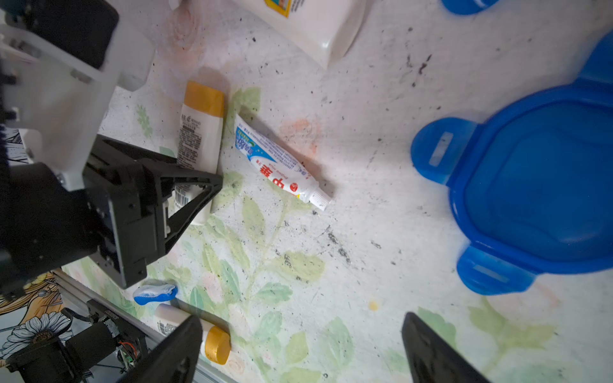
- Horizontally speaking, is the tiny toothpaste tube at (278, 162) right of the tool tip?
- no
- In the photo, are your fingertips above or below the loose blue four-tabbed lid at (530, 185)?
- In the photo, the fingertips are below the loose blue four-tabbed lid at (530, 185).
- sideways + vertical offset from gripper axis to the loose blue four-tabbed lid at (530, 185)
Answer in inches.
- Move 4.6in to the right and 1.8in up.
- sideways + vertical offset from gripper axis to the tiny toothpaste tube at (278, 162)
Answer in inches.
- It's 0.7in to the left and 1.5in up.
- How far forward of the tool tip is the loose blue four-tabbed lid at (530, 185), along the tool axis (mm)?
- Something like 40mm.
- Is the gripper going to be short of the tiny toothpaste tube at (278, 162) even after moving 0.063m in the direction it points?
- yes
